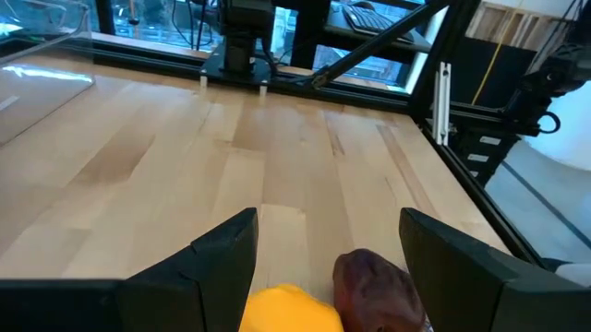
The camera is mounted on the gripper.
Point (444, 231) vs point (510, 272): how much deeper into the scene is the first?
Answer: 2.2 centimetres
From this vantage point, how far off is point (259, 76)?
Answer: 56.7 centimetres
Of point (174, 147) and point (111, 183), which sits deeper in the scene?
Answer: point (174, 147)
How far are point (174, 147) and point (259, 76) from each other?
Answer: 24.9 centimetres
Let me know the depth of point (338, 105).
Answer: 61.4 centimetres
